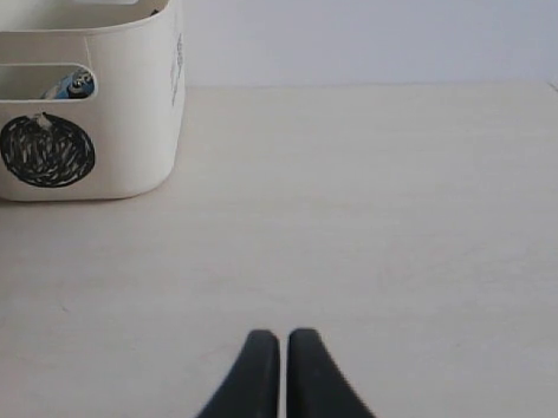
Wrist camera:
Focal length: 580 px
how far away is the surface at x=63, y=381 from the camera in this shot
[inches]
Estimated at 13.0 inches.
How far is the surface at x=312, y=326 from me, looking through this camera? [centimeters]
It's roughly 36.2 centimeters from the lens.
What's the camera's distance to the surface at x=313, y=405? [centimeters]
8.5 centimeters from the camera.
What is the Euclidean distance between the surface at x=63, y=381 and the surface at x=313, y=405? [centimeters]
Roughly 28.3 centimeters in a straight line.
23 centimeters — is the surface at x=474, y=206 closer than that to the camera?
No.
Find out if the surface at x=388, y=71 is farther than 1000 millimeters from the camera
No.
